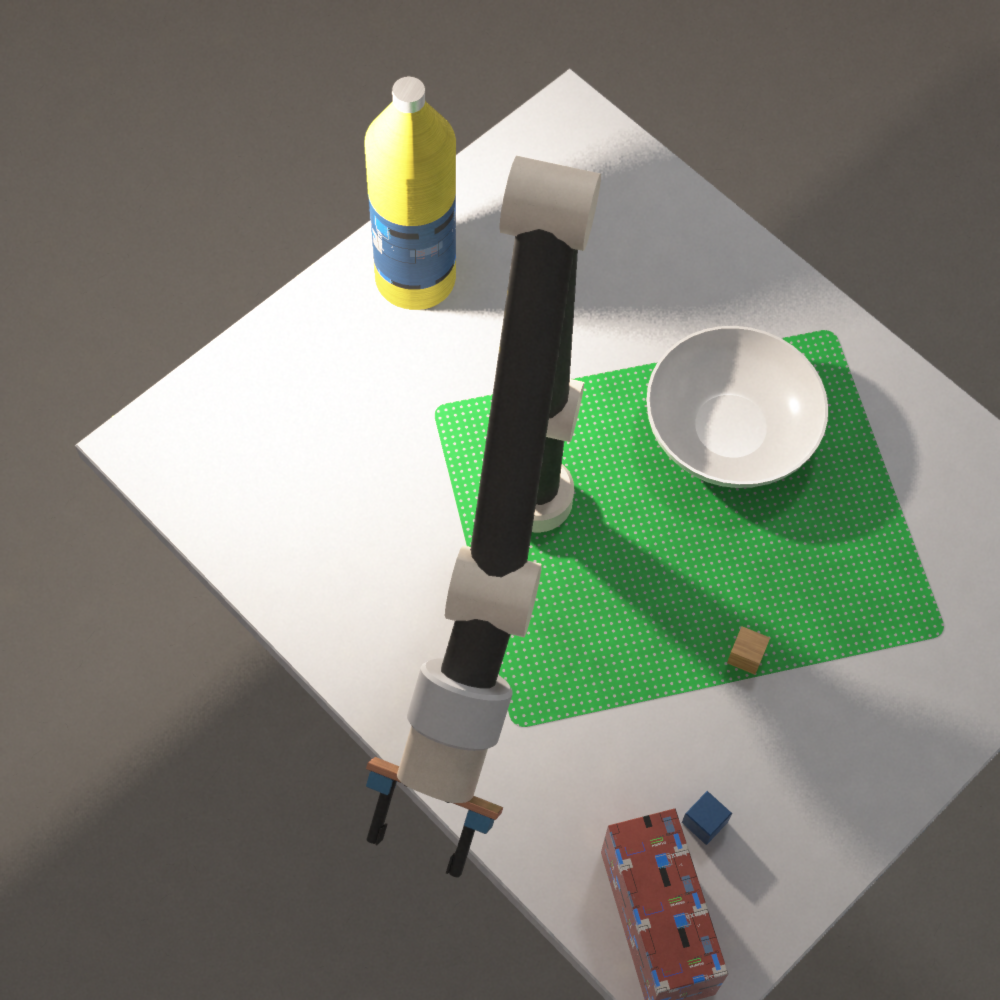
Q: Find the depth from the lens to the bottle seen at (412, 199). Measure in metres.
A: 1.76
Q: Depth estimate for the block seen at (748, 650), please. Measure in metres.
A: 1.74
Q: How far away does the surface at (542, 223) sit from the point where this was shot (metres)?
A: 1.27
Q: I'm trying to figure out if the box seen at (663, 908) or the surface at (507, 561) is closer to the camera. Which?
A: surface at (507, 561)
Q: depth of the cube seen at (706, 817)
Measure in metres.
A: 1.67
